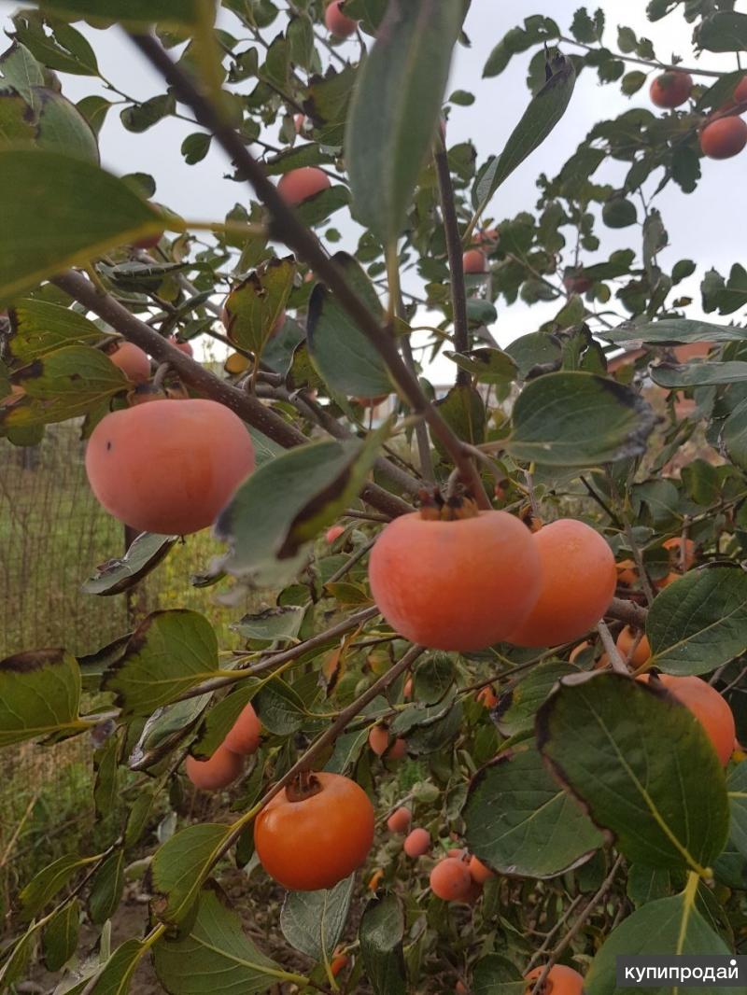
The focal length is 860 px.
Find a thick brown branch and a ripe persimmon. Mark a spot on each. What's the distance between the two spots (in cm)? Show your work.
Thick brown branch: at (310, 254), depth: about 28.8 cm
Ripe persimmon: at (454, 578), depth: about 35.5 cm
Gap across the image: about 12.8 cm
Depth gap = 35.5 - 28.8 = 6.7 cm
Total distance = sqrt(gap across the image^2 + depth gap^2) = sqrt(12.8^2 + 6.7^2) = 14.4 cm
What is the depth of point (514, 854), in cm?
47.4
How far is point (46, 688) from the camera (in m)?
0.489
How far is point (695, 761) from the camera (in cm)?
39.5
